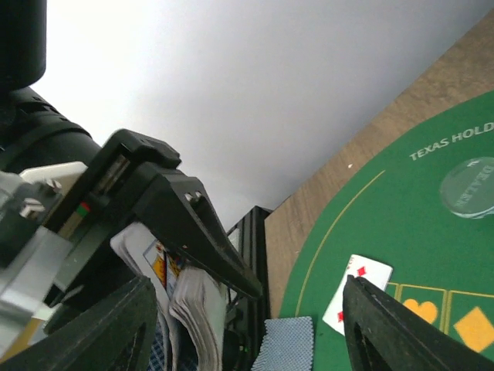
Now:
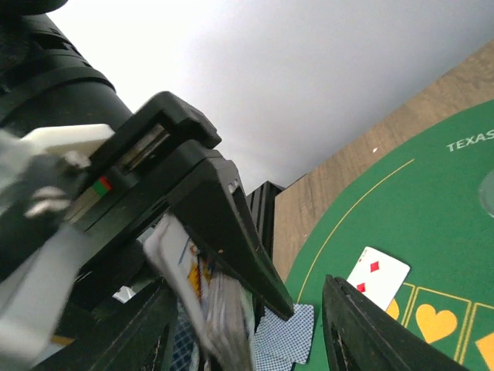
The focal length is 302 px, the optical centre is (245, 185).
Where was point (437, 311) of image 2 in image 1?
[419, 304]
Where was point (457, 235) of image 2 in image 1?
[428, 233]
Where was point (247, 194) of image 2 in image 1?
[237, 220]
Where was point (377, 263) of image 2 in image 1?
[363, 268]
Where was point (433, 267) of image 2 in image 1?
[411, 265]
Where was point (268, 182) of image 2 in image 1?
[256, 207]
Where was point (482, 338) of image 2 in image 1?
[458, 321]
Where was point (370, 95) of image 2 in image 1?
[340, 117]
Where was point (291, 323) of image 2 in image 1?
[292, 337]
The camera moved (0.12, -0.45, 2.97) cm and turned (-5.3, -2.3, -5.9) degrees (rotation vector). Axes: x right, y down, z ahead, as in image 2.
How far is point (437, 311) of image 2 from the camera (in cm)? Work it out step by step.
Match in image 1: (419, 304)
Lens distortion: small
Without the rotation = (419, 304) rotated by (5.3, 2.3, 5.9) degrees = (417, 293)
Disparity in x = 417 - 437 = -20 px
Pixels from centre = 417 - 245 = 172 px
Depth = (focal length × move right - pixels from centre × move ahead) / disparity = (302 × 0.12 - 172 × 2.97) / (-20) = (36.24 - 510.84) / (-20) = -474.6 / (-20) = 23.7 cm
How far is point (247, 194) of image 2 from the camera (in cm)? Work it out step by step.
Match in image 1: (237, 220)
Lens distortion: small
Without the rotation = (237, 220) rotated by (5.3, 2.3, 5.9) degrees = (247, 192)
Disparity in y = 192 - 194 = -2 px, too small to triangulate
Estimated depth ≈ 68.7 cm
